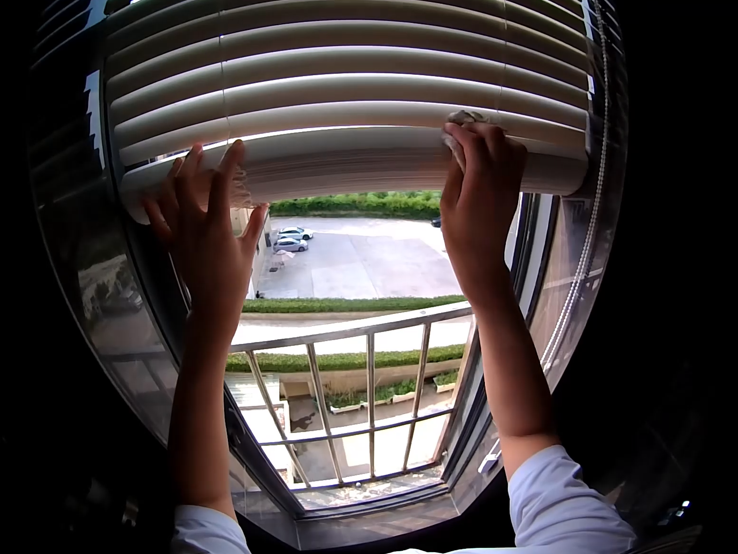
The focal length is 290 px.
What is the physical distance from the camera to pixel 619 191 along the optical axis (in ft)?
0.884

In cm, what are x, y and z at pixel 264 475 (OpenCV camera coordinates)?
(-27.8, 53.4, 61.7)

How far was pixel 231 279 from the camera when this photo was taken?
261 mm

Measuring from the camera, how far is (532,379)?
0.298m

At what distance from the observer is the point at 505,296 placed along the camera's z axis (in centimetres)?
27.7

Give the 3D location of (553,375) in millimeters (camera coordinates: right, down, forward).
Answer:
(344, 183, 442)

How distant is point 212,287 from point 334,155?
17.6 centimetres

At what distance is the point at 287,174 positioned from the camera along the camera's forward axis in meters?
0.277

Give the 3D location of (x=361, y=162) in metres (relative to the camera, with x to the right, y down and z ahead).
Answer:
(-0.007, -0.115, 0.280)

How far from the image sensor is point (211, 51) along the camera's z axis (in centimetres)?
18.6

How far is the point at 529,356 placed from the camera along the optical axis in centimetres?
29.8

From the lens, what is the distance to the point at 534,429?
0.308 m

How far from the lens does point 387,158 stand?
0.913 feet
